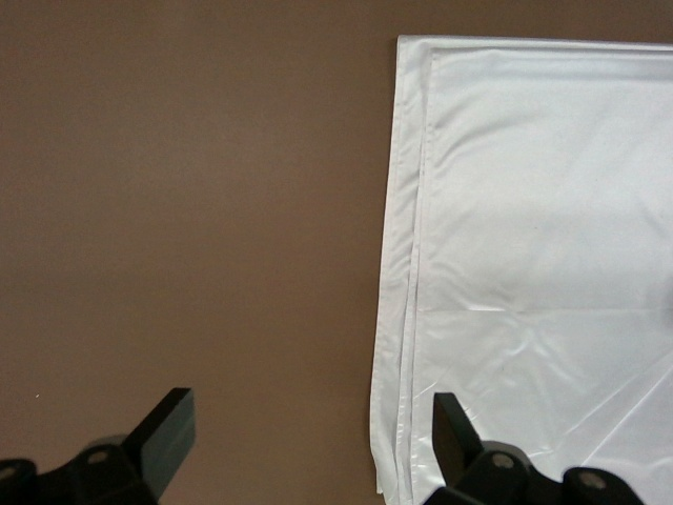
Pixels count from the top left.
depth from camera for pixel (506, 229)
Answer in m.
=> 0.569 m
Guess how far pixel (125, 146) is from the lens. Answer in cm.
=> 55.8 cm
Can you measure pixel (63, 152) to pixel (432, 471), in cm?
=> 72.0 cm
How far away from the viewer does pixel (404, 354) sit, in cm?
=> 60.3 cm
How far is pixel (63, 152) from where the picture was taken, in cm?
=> 56.1 cm
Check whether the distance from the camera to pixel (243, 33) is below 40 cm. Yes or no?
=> no
